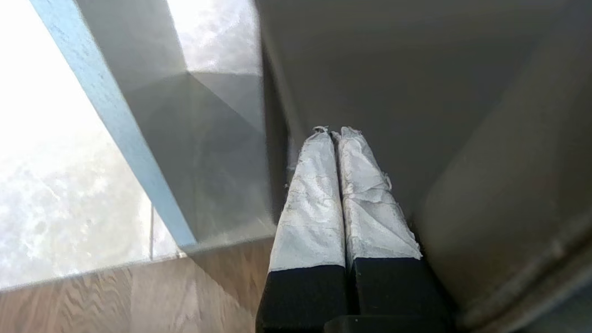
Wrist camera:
1. I'd like to know the distance between the surface at x=93, y=156 and the surface at x=94, y=10. Give it in cm. Just the number.
65.0
2. Has the surface at x=93, y=156 got more than 220 cm of space between it and the camera? True or false?
false
3. Say whether the surface at x=233, y=289 is located less than 200 cm from the camera that shot this. True or false?
true
